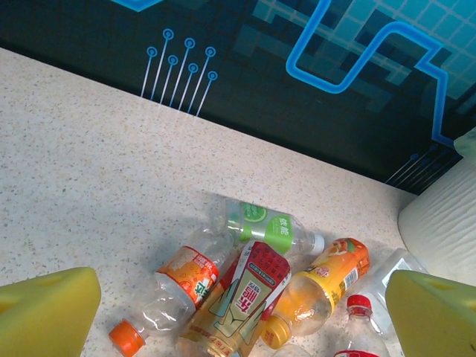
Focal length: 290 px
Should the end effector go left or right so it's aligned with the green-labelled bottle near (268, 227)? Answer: right
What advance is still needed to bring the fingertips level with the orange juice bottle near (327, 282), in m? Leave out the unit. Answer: 0.188
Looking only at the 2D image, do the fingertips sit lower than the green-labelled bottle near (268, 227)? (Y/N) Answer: Y.
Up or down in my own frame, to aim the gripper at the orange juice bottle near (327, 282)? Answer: down
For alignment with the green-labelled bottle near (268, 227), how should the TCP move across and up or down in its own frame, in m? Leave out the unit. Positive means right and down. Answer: 0.033, 0.154
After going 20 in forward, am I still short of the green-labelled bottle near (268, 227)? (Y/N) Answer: N.
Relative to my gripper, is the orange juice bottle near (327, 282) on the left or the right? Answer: right
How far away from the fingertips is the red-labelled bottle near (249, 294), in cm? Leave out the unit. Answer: 21.7
